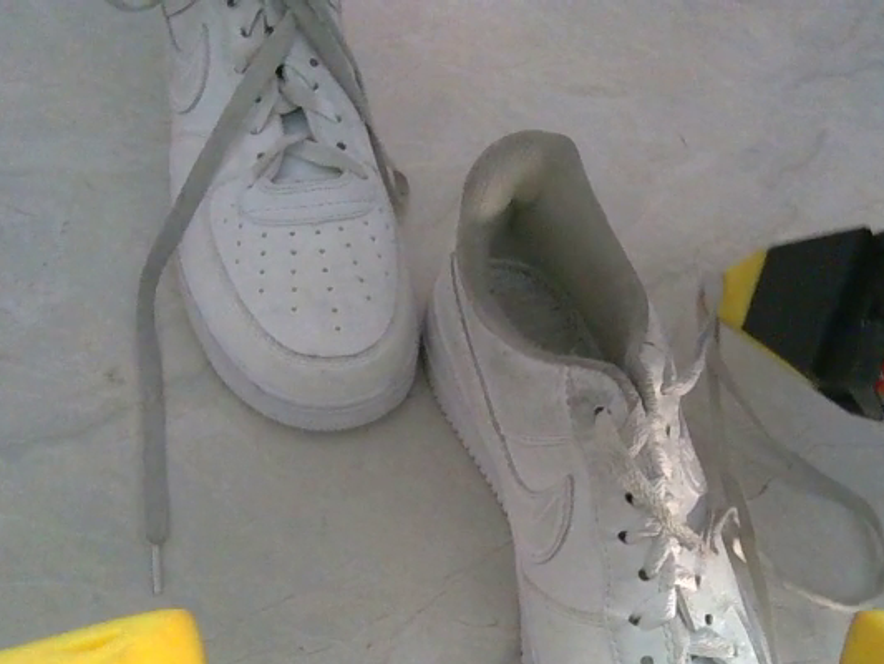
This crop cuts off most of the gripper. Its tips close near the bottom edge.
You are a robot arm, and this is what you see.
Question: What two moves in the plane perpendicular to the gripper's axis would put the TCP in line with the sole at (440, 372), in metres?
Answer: Move the gripper 0.03 m to the left and 0.04 m down.

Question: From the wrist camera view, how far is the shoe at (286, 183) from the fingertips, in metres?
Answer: 0.22 m from the fingertips.

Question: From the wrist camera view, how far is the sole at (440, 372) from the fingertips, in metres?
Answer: 0.20 m from the fingertips.

